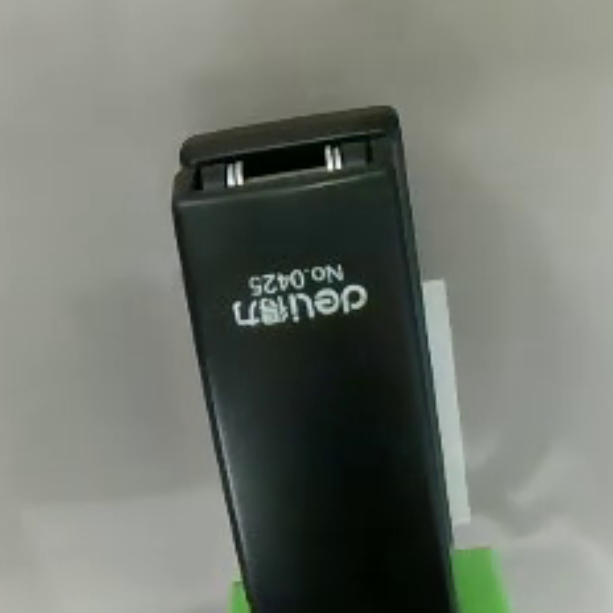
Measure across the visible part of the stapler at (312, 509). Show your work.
Actual span ~ 2.9 cm
Endpoints: (232, 521), (446, 491)
Span in pixels = sqrt((446 - 232)**2 + (521 - 491)**2) = 216 px
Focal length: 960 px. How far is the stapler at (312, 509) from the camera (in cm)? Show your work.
Depth = focal length * actual span / span in pixels = 960 * 2.9 / 216 = 12.9 cm
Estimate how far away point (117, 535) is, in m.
0.179
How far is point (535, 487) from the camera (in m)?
0.189
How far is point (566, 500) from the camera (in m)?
0.192
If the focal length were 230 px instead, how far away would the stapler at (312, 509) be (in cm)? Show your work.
Depth = focal length * actual span / span in pixels = 230 * 2.9 / 216 = 3.1 cm
